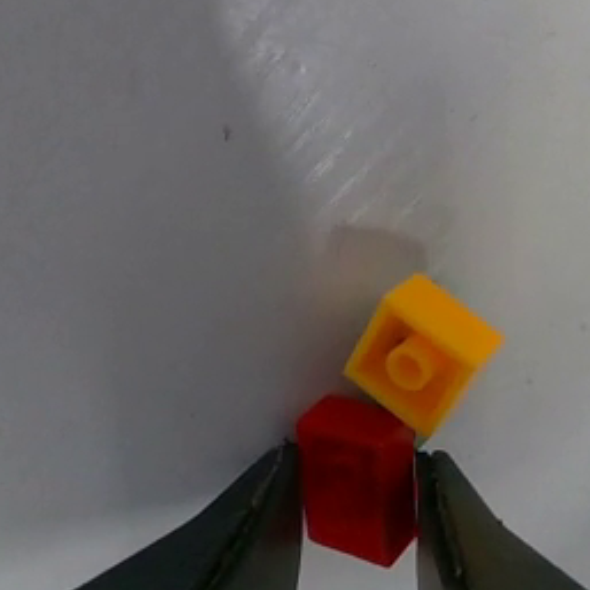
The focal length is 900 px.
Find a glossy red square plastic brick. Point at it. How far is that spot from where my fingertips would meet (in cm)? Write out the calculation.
Where the fingertips would meet: pixel (356, 466), depth ≈ 14.9 cm
Glossy red square plastic brick: pixel (356, 451), depth ≈ 13.6 cm
Forward = object depth − fingertip depth = 13.6 − 14.9 = -1.3 cm
Right of the fingertips ≈ 0.1 cm
Down from the fingertips ≈ -0.4 cm
Straight-line distance = √(forward² + right² + down²) = √((-1.3)² + 0.1² + (-0.4)²) = 1.4 cm
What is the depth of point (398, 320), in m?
0.125
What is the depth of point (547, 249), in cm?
14.7
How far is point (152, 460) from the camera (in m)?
0.141
